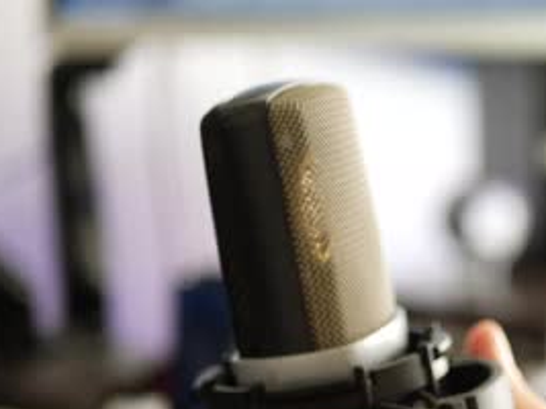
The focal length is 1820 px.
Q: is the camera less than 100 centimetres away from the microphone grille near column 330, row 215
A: Yep
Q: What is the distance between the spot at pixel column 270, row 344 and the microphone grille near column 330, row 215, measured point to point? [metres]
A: 0.044 metres
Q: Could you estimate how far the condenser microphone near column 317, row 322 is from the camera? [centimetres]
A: 55.9 centimetres
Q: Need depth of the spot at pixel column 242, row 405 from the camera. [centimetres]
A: 56.1 centimetres
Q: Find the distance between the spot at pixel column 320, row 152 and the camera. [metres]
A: 0.554 metres
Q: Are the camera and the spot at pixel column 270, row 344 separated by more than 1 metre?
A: Nope
